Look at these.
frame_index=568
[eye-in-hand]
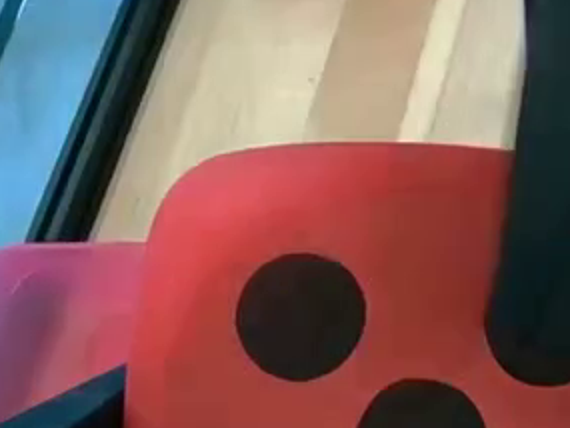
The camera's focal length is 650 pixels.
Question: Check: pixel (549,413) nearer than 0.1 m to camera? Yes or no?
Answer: Yes.

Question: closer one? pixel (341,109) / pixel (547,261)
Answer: Pixel (547,261).

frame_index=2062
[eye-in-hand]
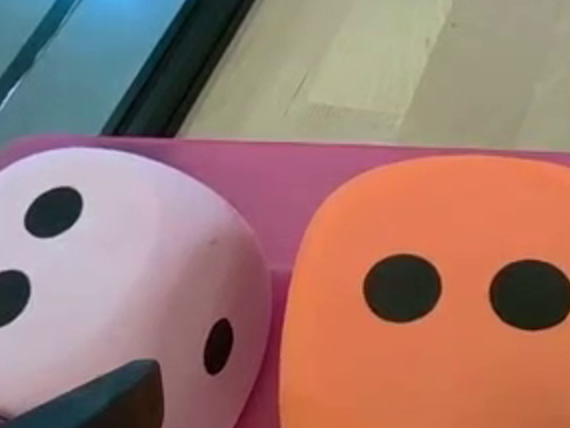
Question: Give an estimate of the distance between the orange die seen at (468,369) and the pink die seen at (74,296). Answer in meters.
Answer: 0.098 m.

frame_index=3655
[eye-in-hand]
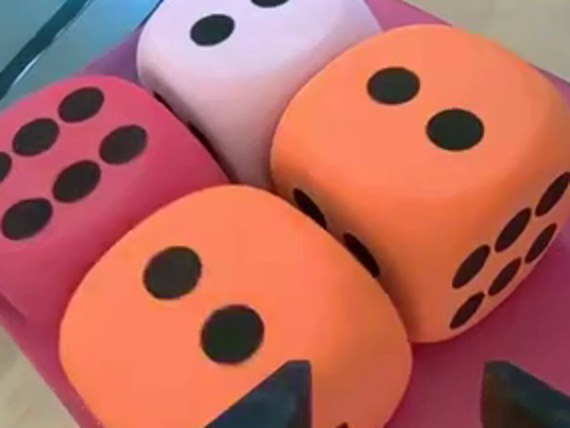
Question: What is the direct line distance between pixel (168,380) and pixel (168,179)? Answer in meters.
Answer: 0.074 m.

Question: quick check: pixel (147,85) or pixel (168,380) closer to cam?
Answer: Pixel (168,380).

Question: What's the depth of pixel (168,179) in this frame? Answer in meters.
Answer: 0.215 m.

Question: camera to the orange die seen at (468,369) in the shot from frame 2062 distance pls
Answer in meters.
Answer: 0.127 m.

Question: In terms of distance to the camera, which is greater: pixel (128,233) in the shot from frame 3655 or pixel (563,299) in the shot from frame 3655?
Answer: Pixel (563,299) in the shot from frame 3655.

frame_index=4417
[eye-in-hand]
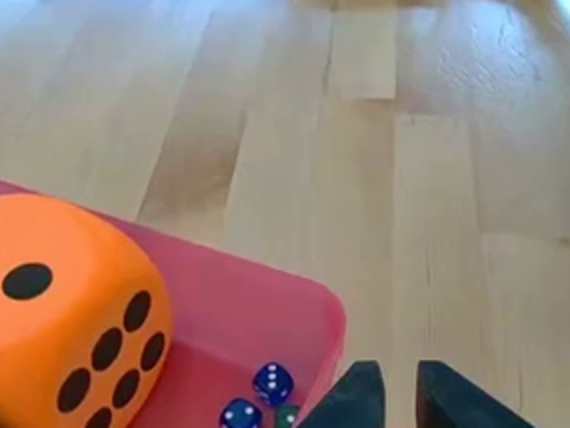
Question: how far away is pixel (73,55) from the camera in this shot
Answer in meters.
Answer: 0.474 m.

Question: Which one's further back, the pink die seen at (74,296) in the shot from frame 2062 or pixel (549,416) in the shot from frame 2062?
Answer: The pink die seen at (74,296) in the shot from frame 2062.

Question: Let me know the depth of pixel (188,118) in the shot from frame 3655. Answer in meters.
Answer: 0.240 m.

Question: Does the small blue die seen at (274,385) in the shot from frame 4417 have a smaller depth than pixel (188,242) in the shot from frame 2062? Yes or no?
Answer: No.

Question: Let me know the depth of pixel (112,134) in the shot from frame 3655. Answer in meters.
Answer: 0.224 m.

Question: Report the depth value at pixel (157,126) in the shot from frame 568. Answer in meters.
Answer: 0.361 m.

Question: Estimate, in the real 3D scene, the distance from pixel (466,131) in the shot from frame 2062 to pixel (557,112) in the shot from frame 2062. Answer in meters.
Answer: 0.038 m.

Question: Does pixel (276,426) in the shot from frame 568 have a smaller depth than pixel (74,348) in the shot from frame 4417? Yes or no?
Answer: Yes.

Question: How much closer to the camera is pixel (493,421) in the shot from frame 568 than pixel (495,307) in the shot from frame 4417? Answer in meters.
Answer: 0.226 m.

